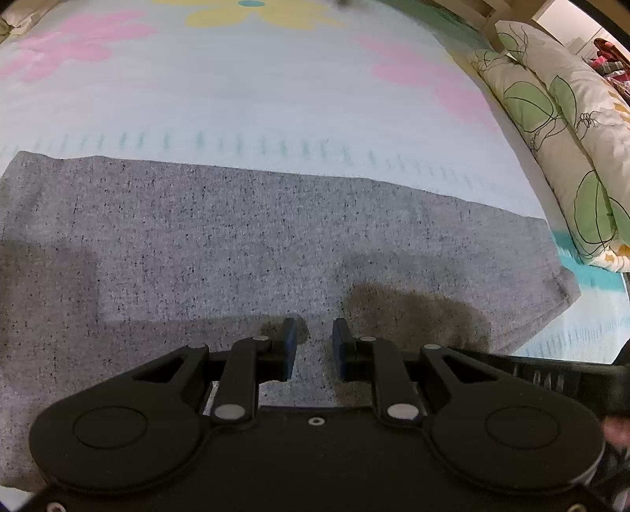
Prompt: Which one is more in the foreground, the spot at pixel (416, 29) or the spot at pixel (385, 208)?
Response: The spot at pixel (385, 208).

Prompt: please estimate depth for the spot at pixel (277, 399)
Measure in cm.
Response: It's about 15.0 cm away.

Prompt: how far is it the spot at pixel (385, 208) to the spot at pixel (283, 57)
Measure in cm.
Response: ~24.6 cm

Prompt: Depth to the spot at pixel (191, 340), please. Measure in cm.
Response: 15.1 cm from the camera.

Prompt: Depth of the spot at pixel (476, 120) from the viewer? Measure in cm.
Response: It's about 40.4 cm away.

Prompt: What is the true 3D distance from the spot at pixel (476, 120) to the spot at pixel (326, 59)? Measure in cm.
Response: approx 26.7 cm

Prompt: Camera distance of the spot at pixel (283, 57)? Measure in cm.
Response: 30.8 cm.

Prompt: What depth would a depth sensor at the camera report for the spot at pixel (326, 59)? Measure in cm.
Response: I'd say 33.5 cm.

